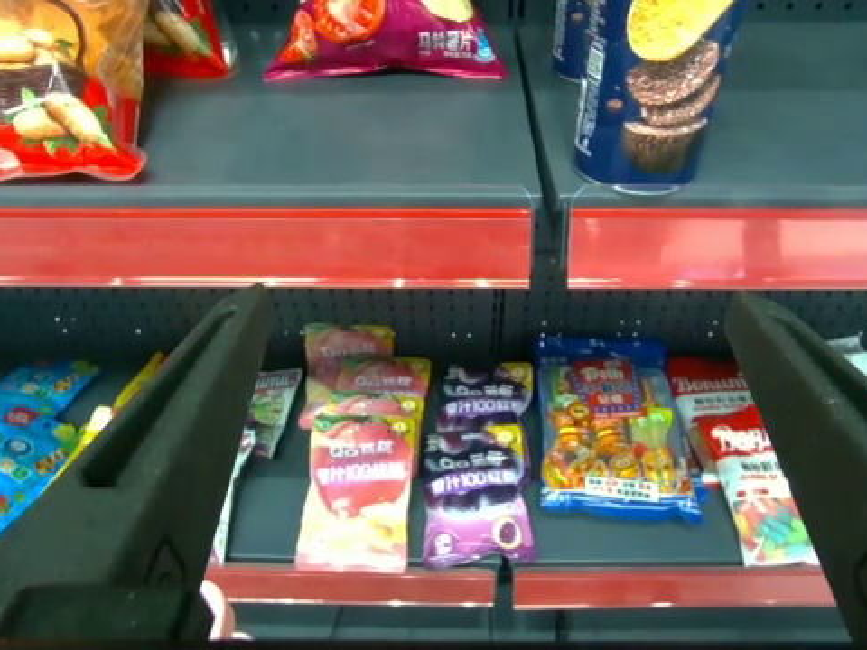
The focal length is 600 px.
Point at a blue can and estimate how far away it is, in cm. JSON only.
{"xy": [661, 38], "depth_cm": 25.4}
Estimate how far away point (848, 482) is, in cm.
8.9
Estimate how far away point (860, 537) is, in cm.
8.7
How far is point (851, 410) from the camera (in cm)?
9.2
